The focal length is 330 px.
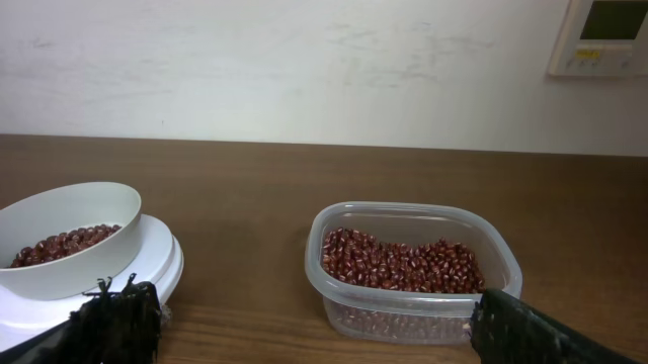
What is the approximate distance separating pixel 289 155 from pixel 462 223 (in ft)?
1.163

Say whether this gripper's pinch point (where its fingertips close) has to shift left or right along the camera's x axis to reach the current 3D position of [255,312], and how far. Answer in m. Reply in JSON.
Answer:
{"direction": "left", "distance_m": 0.059}

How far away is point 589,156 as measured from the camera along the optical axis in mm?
600

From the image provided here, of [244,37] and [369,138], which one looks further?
[369,138]

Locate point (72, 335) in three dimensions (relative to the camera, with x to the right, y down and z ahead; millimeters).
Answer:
(-49, 30, 64)

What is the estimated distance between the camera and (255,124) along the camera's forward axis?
0.624 metres

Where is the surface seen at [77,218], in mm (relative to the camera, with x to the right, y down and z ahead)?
(-241, 37, 323)

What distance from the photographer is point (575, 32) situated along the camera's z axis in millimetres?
497

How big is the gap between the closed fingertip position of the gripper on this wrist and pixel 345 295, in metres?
0.139

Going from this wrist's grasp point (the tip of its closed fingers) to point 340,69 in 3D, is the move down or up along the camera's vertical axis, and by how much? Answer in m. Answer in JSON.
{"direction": "up", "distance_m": 0.228}

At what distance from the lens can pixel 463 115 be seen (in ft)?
1.927

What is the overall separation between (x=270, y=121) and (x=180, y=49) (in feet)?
0.647

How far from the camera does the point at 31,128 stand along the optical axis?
663mm

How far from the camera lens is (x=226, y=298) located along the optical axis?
309mm

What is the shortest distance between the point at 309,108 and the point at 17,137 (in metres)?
0.593

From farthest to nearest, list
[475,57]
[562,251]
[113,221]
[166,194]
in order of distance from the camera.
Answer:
[475,57] > [166,194] > [562,251] > [113,221]

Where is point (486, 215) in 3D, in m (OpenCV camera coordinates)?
(0.219, 0.046, 0.432)

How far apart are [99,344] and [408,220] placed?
0.909 feet

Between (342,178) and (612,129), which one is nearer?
(342,178)

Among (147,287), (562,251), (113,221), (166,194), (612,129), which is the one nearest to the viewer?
(147,287)

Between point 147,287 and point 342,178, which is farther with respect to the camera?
point 342,178

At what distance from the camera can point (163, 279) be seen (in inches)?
11.54

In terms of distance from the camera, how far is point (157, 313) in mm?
94

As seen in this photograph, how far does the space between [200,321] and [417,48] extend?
0.501 meters

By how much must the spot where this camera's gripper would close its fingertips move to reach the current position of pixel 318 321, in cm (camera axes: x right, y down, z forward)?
(-0.2, 8.8, 19.4)

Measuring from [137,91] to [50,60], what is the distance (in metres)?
0.160

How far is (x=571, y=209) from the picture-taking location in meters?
0.447
